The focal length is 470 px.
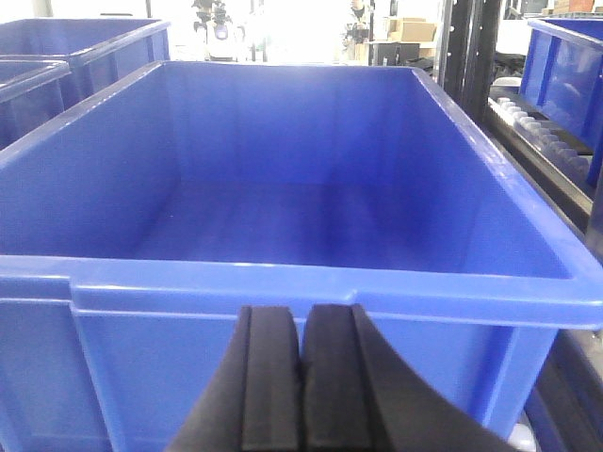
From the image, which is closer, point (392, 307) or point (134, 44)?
point (392, 307)

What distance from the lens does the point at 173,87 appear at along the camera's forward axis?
2.042ft

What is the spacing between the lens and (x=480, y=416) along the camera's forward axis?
0.827 ft

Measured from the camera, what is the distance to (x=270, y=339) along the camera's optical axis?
94mm

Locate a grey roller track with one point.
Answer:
(537, 132)

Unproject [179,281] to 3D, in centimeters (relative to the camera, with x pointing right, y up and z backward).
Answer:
(-5.5, -3.2, -21.2)

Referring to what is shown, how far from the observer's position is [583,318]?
0.664 feet

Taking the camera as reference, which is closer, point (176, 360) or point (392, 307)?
point (392, 307)

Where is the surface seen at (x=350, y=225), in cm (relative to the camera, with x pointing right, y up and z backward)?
(6.0, -1.9, -57.1)

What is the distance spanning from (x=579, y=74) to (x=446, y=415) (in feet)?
3.07

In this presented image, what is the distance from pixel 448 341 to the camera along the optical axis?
9.04 inches

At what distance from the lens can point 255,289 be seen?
0.21 m

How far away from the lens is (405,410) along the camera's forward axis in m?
0.07

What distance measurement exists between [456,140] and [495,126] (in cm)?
61.3

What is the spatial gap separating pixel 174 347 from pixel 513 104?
1025 millimetres

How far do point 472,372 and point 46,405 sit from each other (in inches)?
9.24

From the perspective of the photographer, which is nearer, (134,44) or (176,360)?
(176,360)

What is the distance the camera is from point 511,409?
251 millimetres
